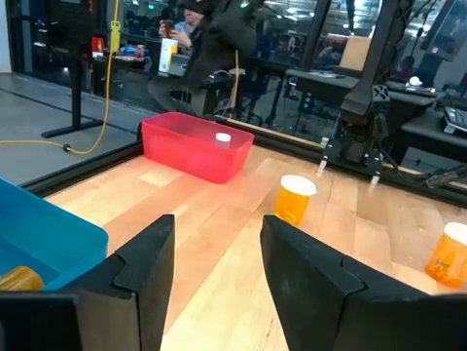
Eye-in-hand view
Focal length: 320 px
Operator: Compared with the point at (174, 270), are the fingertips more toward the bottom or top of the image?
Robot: top
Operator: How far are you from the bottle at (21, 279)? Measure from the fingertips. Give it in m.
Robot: 0.191m
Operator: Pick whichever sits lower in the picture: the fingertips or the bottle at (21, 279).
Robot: the bottle at (21, 279)
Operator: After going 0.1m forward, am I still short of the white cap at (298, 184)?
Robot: yes
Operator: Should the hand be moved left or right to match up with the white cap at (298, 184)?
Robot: right
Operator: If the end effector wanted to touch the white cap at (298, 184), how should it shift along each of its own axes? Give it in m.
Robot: 0.135m right; 0.097m down; 0.300m forward
